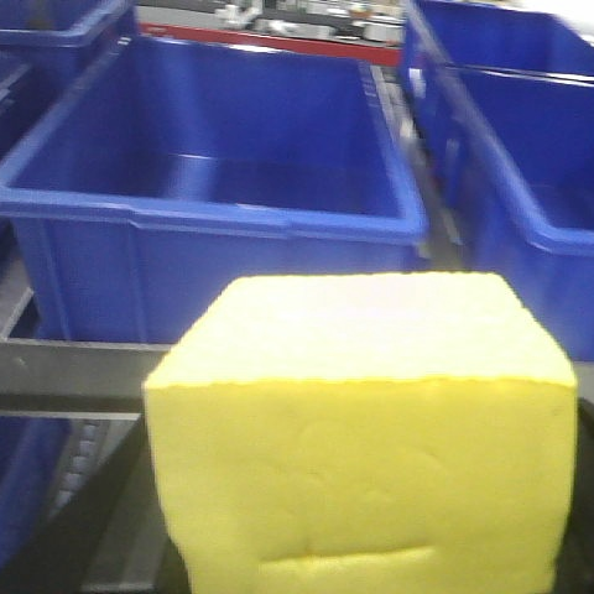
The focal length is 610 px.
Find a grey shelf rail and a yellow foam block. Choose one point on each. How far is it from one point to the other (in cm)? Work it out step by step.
Grey shelf rail: at (43, 371), depth ≈ 58.1 cm
Yellow foam block: at (364, 410), depth ≈ 7.9 cm
Offset across the image ≈ 31.0 cm
Depth offset = 58.1 - 7.9 = 50.2 cm
Distance = sqrt(offset across the image^2 + depth offset^2) = sqrt(31.0^2 + 50.2^2) = 59.0 cm
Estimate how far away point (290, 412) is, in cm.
7.9
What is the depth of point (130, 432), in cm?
10.6
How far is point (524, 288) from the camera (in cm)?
60.5
